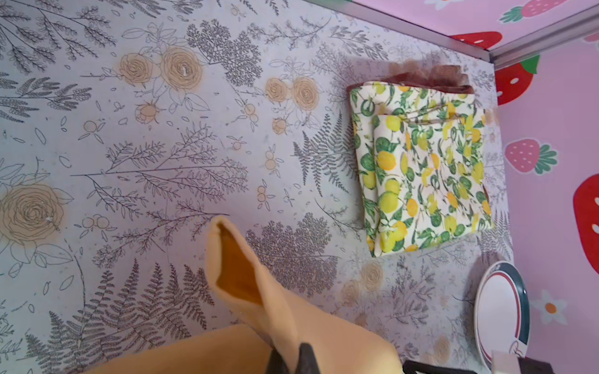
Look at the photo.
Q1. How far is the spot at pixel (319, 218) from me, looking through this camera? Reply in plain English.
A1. Roughly 38.7 centimeters from the viewpoint.

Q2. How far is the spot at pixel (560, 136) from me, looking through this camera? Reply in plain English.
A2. Roughly 60.9 centimeters from the viewpoint.

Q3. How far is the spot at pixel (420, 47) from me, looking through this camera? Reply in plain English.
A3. Roughly 51.9 centimeters from the viewpoint.

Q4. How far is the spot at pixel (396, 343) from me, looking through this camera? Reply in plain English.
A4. Roughly 44.1 centimeters from the viewpoint.

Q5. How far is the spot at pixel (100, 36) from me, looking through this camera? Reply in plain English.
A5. Roughly 27.5 centimeters from the viewpoint.

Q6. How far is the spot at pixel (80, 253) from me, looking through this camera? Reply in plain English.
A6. Roughly 25.8 centimeters from the viewpoint.

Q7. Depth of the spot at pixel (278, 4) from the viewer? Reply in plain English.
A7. 37.6 centimeters from the camera.

